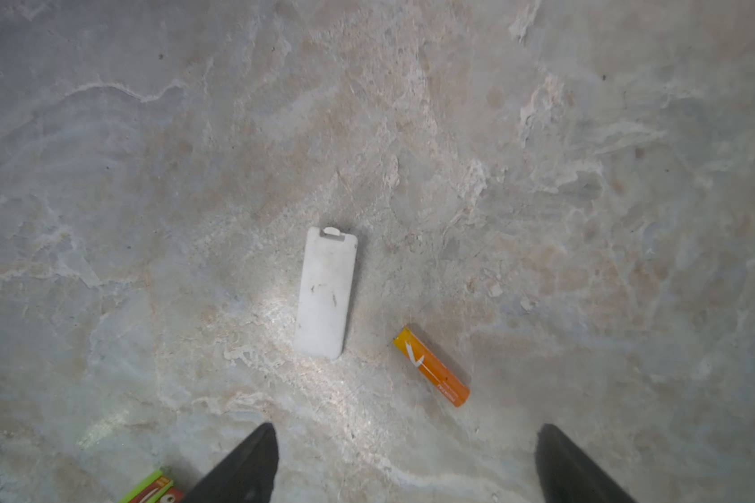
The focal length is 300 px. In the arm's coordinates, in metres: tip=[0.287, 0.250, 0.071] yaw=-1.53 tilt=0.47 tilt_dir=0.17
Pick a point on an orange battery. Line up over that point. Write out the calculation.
Orange battery: pixel (410, 346)
Spot straight below the gripper: (411, 375)
Error right in the image ≈ 0.000 m
Error up in the image ≈ 0.016 m
Image right, in the arm's axes = (cos(yaw), sin(yaw)) = (cos(-1.53), sin(-1.53)) = (0.041, -0.999)
Image up, in the arm's axes = (-sin(yaw), cos(yaw)) = (0.999, 0.041)
Move = error right × image right + error up × image up = 0.000 × (0.041, -0.999) + 0.016 × (0.999, 0.041) = (0.016, 0.001) m
New position = tip + move = (0.287, 0.250) + (0.016, 0.001) = (0.303, 0.251) m
Distance to move = √(0.016² + 0.001²) = 0.016 m
Lined up to begin with (within 0.02 m)? 0.016 < 0.02, so yes
